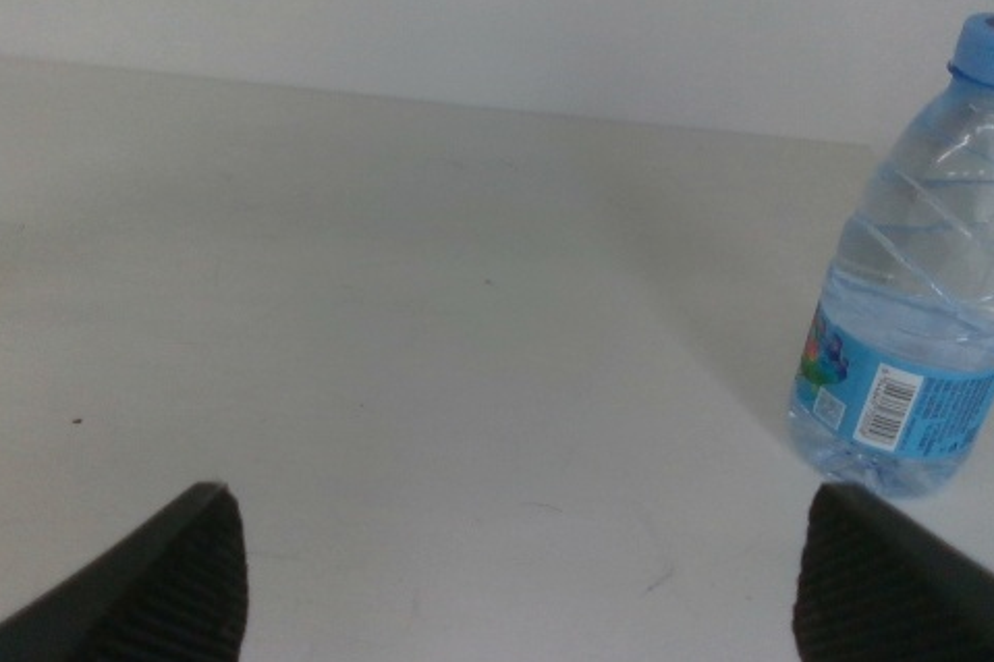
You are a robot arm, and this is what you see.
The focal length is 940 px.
Question: how far in front of the tool tip is the colourful label at [901, 407], along the approach
(Unit: centimetres) No need to be exact. Number only.
Answer: 18

Question: Is the colourful label at [901, 407] left or right of the robot hand?
Answer: right

Question: Before grasping the bottle at [932, 277], should you move the gripper right?
Answer: Yes

Question: How far does the arm still need to advance before the fingertips are even with the bottle at [932, 277]? (Unit: centimetres) No need to be exact. Number only.
Answer: 18

